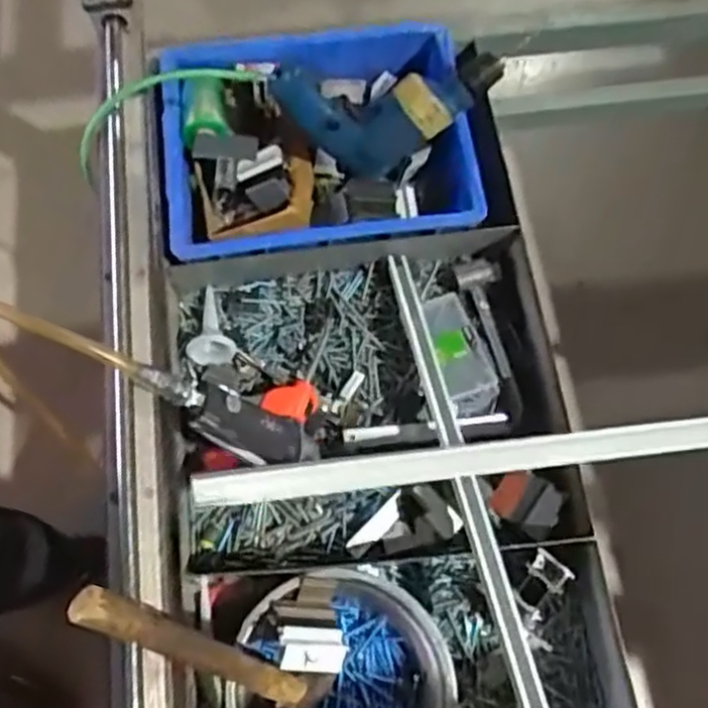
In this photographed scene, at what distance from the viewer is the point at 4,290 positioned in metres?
1.39

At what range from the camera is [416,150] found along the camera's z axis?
0.82 metres

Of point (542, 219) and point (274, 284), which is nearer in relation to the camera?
point (274, 284)

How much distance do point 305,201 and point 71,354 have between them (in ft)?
2.31

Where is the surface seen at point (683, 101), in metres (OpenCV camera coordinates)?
(0.527, -0.407, 1.199)

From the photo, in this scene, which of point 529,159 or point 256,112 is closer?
point 256,112

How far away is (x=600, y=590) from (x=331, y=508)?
0.28 metres

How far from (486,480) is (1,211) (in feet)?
3.56

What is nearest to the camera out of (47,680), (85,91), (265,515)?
(265,515)

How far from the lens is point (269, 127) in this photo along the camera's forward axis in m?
0.89

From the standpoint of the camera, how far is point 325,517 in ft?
2.58

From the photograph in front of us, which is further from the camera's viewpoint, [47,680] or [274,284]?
[47,680]

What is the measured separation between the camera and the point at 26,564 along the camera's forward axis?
98.6 centimetres

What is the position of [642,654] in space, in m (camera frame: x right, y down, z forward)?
(0.487, 0.507, 1.317)

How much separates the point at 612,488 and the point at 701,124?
0.64m

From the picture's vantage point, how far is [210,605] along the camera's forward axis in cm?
74.3

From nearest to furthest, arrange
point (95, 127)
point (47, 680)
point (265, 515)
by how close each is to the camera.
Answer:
1. point (95, 127)
2. point (265, 515)
3. point (47, 680)

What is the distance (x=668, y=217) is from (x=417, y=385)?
80.7 centimetres

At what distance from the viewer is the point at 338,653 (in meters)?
0.68

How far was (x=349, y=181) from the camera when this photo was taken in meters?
0.83

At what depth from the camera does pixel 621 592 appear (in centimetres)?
135.0

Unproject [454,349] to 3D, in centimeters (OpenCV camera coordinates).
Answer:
(11.2, -0.6, 84.1)

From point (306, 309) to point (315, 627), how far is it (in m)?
0.34
